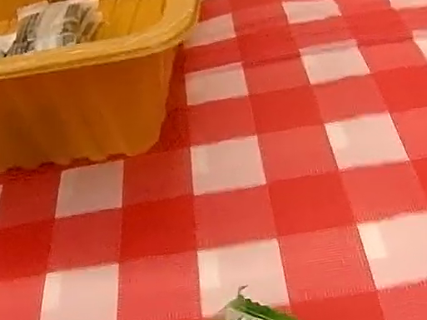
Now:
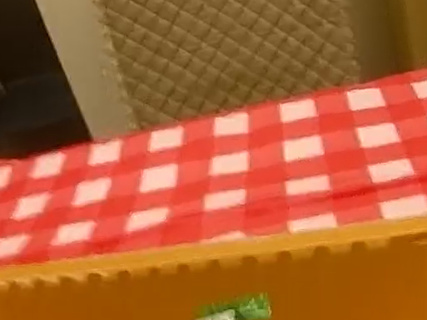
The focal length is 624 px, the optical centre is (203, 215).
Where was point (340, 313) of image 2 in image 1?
out of view
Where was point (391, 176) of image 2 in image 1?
out of view
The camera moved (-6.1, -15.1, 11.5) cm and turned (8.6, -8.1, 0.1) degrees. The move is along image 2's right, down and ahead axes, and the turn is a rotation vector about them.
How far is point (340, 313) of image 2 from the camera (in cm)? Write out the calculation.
Match in image 1: out of view, so can't triangulate
Depth ≈ 26.3 cm
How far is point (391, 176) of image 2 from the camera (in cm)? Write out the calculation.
Match in image 1: out of view, so can't triangulate
Depth ≈ 38.4 cm
